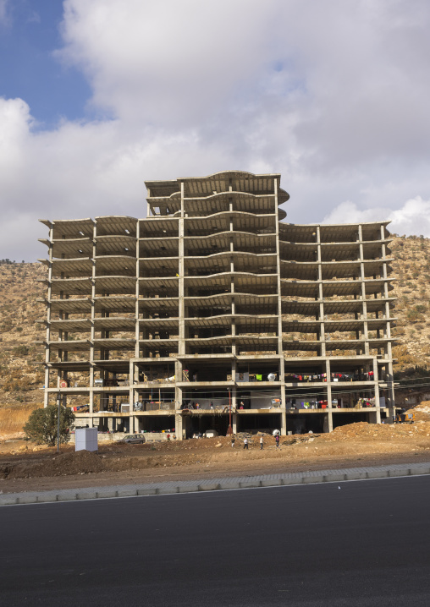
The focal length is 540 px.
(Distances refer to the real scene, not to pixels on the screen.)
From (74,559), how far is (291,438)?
4509 cm

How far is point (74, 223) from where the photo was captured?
247ft

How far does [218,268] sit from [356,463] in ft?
165

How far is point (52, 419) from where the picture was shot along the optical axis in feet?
186

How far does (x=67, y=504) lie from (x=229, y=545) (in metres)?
10.0

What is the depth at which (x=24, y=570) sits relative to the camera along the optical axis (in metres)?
8.79

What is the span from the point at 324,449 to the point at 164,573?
3076 centimetres

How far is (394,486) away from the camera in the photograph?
56.6 ft

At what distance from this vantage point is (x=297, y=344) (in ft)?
241

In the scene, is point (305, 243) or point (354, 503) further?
point (305, 243)

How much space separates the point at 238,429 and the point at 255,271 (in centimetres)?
2173

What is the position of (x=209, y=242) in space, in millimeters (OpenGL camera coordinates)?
(-739, 8242, -72188)

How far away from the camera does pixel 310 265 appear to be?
74.1 meters

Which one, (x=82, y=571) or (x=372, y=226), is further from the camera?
(x=372, y=226)

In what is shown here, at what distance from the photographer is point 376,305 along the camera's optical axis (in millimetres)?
76062

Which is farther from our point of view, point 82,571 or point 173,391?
point 173,391

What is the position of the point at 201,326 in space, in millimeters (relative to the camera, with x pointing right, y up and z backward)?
(-1931, -3218, -74312)

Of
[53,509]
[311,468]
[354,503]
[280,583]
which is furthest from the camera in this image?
[311,468]

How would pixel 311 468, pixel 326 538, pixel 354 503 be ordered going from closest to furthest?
pixel 326 538 → pixel 354 503 → pixel 311 468

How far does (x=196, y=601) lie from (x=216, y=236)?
6426cm

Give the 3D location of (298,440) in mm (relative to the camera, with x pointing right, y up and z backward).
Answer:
(7770, -12740, -50094)

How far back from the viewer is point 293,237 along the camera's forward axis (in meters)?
79.1

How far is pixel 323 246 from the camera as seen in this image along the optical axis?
74.8m
